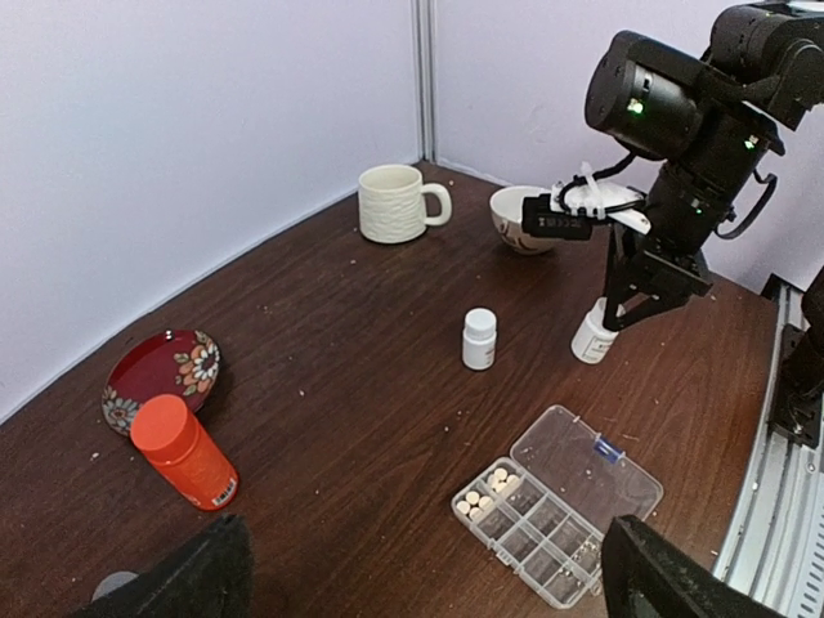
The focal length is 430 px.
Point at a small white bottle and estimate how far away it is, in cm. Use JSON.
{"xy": [482, 322], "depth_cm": 40.9}
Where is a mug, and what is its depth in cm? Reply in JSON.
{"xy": [390, 189], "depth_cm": 56.1}
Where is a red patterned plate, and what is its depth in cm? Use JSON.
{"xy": [178, 361], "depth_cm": 45.3}
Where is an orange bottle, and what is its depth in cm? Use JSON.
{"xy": [168, 431], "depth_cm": 26.9}
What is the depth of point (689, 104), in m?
0.202
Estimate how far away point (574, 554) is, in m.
0.291
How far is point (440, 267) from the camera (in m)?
0.571
